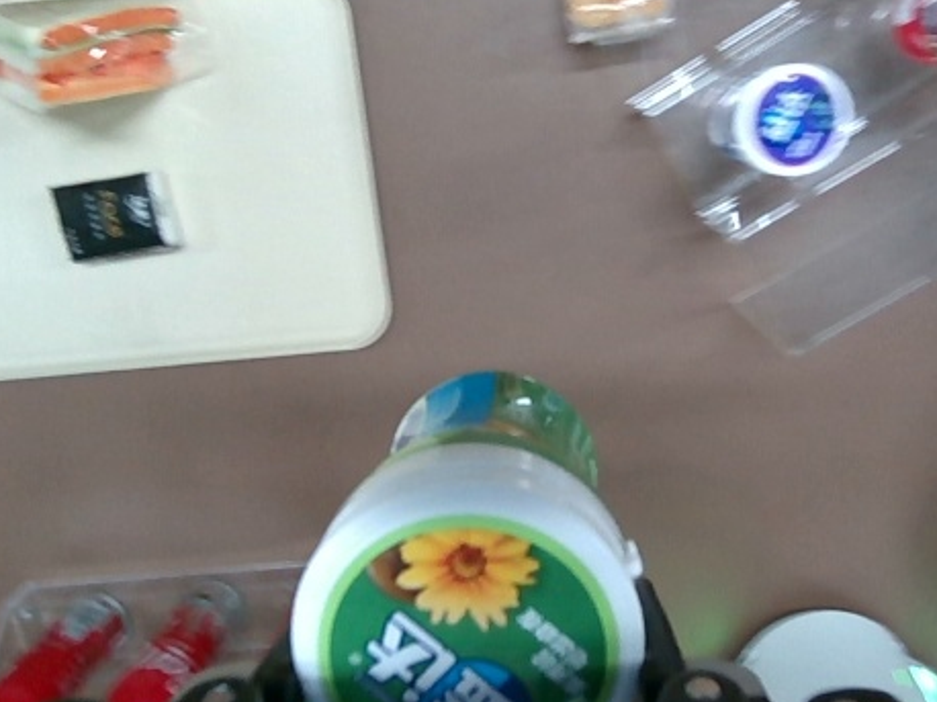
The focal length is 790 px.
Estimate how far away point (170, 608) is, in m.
0.64
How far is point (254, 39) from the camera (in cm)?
54.6
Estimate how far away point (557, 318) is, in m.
0.59
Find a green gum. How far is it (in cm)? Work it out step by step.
Pixel: (469, 647)
Endpoints: (346, 504), (630, 701)
Apparent span = √((630 - 346)² + (701 - 504)²) = 346 px
Real span ≈ 5.3 cm
Depth = focal length × real span / apparent span = 790 × 5.3 / 346 = 12.1 cm
